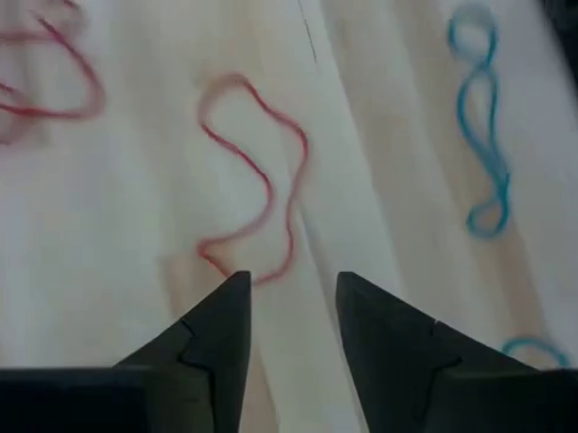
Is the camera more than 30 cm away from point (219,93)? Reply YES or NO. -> NO
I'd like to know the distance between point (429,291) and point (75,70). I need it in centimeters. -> The distance is about 25.7 cm.
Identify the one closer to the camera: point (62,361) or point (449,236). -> Point (62,361).
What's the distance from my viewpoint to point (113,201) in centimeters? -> Roughly 22.6 cm.
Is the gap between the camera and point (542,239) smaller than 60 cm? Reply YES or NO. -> YES
